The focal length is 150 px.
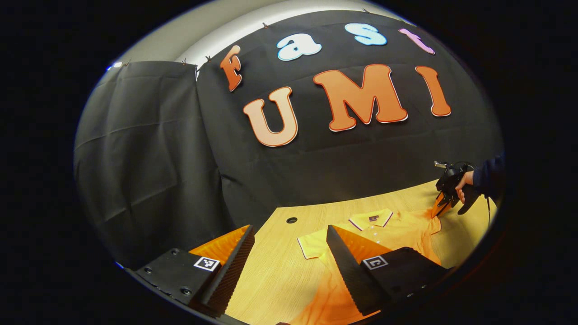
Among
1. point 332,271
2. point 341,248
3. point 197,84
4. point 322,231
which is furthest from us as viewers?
point 197,84

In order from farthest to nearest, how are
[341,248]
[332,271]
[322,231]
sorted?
[322,231] > [332,271] > [341,248]

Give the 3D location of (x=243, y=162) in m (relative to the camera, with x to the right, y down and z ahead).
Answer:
(-0.278, -0.021, 0.850)

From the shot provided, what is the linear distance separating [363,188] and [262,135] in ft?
2.072

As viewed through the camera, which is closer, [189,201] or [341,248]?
[341,248]

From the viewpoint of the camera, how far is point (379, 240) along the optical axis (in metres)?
0.356

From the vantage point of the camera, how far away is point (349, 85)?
0.512 metres

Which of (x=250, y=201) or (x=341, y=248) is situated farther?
(x=250, y=201)

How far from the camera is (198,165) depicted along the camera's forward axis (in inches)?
30.52

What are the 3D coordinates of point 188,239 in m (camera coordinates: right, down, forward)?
(-0.592, 0.492, 0.587)

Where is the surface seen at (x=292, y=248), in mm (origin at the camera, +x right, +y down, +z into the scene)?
(16, 362, 476)

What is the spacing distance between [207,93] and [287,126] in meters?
0.674

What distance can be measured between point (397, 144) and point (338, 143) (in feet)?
1.000

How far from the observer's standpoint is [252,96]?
68.8cm

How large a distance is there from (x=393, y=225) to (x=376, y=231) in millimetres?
76

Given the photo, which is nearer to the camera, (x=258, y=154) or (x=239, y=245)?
(x=239, y=245)

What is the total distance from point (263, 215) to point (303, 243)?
0.490 m

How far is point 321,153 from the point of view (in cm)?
68.9

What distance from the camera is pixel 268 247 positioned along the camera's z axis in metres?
0.510

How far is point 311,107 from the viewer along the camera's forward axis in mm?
615

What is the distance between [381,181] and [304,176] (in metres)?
0.426

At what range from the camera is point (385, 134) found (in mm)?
551

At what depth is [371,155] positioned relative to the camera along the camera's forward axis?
613 mm
